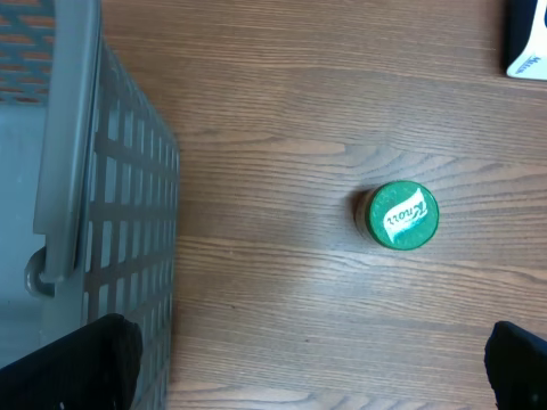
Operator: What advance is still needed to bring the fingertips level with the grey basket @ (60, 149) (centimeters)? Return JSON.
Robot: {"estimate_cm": 7.2}
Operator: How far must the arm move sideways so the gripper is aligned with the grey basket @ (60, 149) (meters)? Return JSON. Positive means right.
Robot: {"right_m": -0.099}
